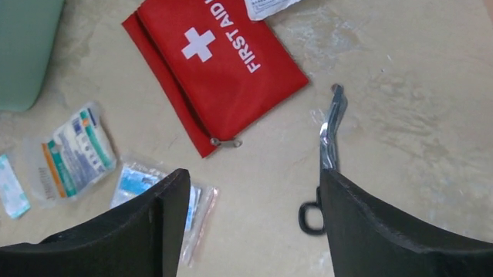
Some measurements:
Do I correct left or right to get aligned with the red pouch? Answer: left
By how much should the gripper move forward to bring its tips level with the red pouch (cm)? Answer: approx. 19 cm
